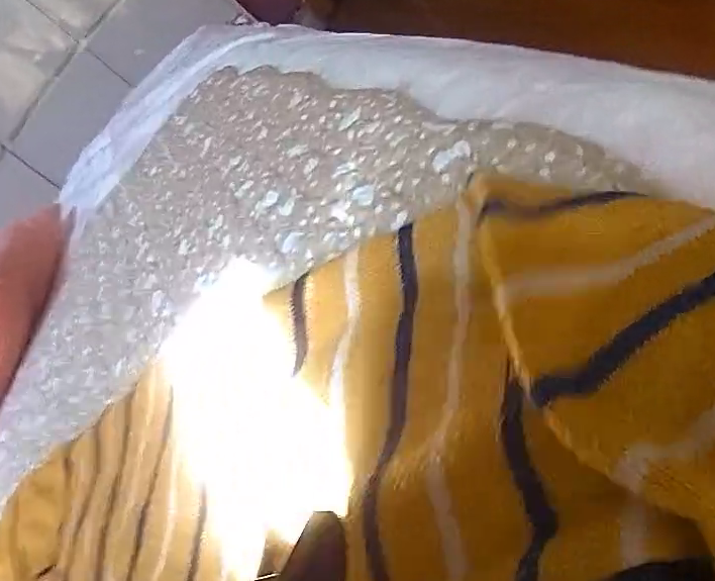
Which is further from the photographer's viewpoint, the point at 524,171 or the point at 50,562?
the point at 50,562

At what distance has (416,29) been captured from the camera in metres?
1.75

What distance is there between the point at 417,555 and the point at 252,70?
0.50 meters

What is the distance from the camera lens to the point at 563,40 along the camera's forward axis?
46.86 inches

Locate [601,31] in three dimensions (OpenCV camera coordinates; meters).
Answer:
(0.465, -0.538, 1.112)

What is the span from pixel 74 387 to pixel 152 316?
119 mm

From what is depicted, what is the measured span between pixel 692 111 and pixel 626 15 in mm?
1135

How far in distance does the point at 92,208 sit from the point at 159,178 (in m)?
0.33

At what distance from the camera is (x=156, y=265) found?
39.8 centimetres

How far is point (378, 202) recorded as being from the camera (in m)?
0.23

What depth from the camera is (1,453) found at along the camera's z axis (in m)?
0.52

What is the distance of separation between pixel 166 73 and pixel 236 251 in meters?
0.84

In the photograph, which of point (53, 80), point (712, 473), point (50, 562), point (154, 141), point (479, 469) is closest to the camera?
point (712, 473)

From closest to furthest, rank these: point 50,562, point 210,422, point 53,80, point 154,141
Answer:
point 210,422
point 50,562
point 154,141
point 53,80

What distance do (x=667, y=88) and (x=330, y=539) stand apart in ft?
0.56

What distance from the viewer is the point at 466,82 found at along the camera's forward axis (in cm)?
25.1

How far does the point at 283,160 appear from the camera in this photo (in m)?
0.32

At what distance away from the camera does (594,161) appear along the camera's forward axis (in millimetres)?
164

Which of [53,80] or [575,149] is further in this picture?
[53,80]

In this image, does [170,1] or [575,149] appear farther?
[170,1]

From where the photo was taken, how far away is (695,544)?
78 mm

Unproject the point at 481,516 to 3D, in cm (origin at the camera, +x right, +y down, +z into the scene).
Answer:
(2.2, 4.2, 10.8)

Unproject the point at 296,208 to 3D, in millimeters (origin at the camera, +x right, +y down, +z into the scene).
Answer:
(-28, -37, 276)
